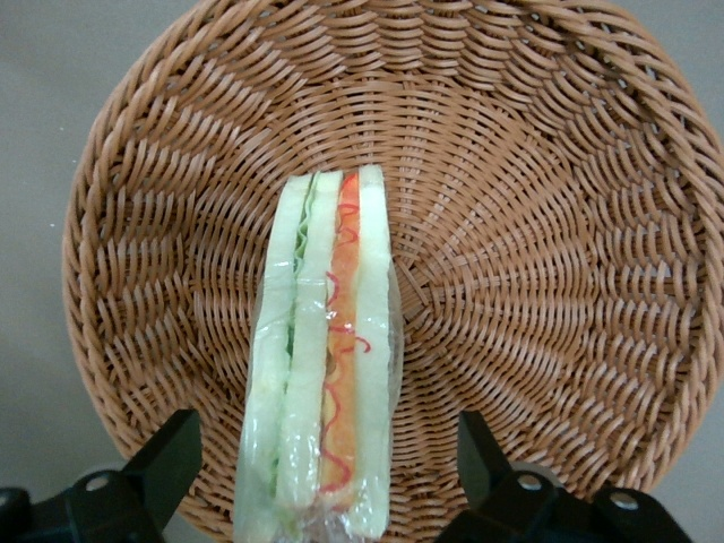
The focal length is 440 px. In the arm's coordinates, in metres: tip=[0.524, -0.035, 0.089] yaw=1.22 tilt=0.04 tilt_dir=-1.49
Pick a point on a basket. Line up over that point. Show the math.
Basket: at (546, 147)
Spot straight below the gripper: (332, 417)
Error right in the picture ≈ 0.099 m
Error up in the picture ≈ 0.103 m
Picture right, in the arm's axes = (cos(yaw), sin(yaw)) = (cos(1.22), sin(1.22)) = (0.344, 0.939)
Picture up, in the arm's axes = (-sin(yaw), cos(yaw)) = (-0.939, 0.344)
Move = error right × picture right + error up × picture up = 0.099 × (0.344, 0.939) + 0.103 × (-0.939, 0.344) = (-0.063, 0.128) m
Goal = tip + move = (0.524, -0.035) + (-0.063, 0.128) = (0.461, 0.093) m
Length of the move = √((-0.063)² + 0.128²) = 0.143 m
Lined up already (within 0.02 m)? 0.143 ≥ 0.02, so no
